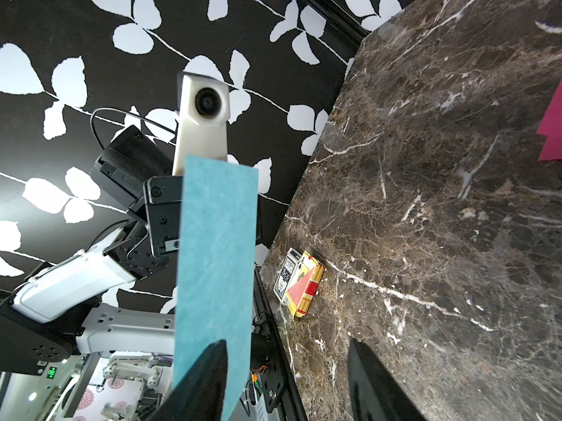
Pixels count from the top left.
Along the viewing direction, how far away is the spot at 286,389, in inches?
15.9 inches.
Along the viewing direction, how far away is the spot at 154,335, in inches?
15.8 inches.
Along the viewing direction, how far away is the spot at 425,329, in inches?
9.5 inches.
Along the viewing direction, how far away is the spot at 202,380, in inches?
2.8 inches.
